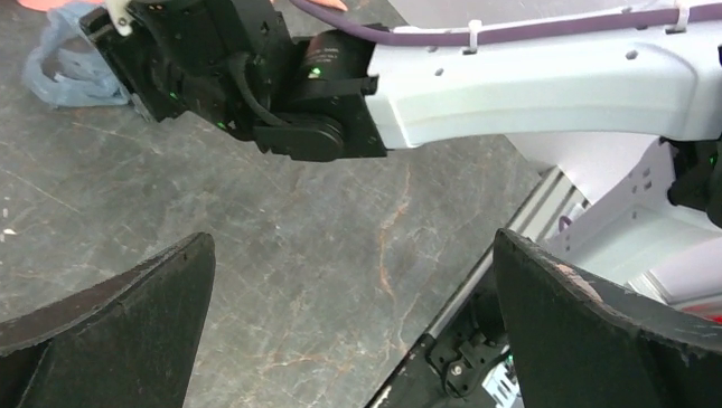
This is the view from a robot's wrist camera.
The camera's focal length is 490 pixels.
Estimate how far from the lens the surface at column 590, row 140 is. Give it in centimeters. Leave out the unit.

70.7

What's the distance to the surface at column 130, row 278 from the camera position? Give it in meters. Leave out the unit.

0.106

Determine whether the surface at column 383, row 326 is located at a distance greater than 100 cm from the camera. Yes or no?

no

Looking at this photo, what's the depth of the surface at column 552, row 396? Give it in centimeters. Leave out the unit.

10.7

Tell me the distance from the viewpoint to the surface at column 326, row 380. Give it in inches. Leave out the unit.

18.8

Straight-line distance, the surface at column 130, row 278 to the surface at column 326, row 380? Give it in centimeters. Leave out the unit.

40.3

